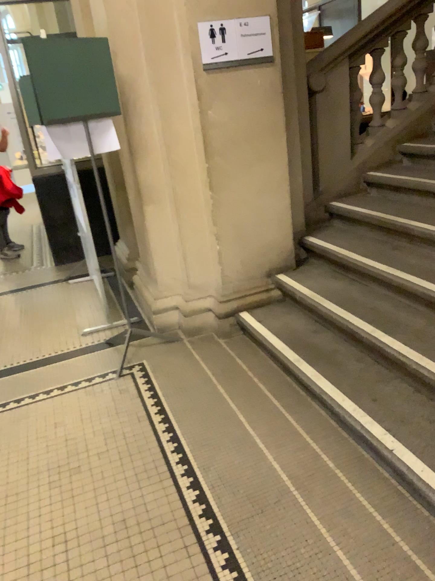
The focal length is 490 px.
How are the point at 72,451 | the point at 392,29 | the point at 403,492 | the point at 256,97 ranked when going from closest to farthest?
the point at 403,492, the point at 72,451, the point at 256,97, the point at 392,29

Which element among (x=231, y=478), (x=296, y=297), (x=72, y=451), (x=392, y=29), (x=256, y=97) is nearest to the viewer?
(x=231, y=478)

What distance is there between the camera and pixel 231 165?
2881 millimetres

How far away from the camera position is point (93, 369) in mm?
2943

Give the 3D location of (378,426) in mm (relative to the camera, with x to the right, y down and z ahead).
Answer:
(632, 543, 1922)

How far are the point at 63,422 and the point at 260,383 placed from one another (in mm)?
1038

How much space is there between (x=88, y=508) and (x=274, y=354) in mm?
1227

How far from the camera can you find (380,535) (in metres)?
1.64

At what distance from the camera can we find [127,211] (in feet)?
13.4

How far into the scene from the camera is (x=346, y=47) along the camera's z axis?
3.28 m

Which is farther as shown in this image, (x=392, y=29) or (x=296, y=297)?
(x=392, y=29)

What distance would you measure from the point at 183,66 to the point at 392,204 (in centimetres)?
159

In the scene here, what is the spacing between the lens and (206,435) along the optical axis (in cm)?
225

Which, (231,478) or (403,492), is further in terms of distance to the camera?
(231,478)

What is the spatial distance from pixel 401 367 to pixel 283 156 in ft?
4.90

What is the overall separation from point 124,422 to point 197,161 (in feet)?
5.11

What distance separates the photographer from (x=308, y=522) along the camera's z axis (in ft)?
5.67

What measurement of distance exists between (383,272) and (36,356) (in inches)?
88.2

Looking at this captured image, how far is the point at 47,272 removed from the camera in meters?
4.89

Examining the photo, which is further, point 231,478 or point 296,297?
point 296,297

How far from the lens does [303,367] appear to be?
2402mm

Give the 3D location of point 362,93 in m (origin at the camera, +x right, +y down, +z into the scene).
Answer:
(1.06, -1.44, 3.58)

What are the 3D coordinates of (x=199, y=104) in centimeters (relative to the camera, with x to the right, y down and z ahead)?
(-11, -105, 277)
